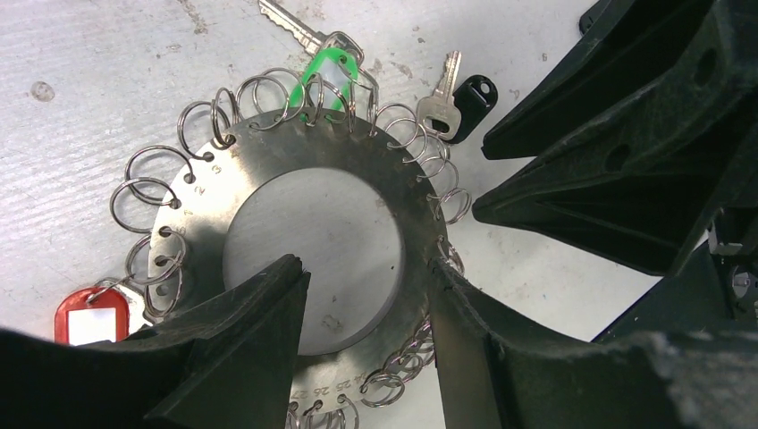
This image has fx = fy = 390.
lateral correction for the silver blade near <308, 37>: left
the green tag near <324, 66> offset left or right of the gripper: left 20 millimeters
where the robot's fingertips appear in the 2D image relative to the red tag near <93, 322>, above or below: above
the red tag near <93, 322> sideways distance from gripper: left 100 millimeters
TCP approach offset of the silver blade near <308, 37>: 96 millimeters
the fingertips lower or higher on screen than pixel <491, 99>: lower
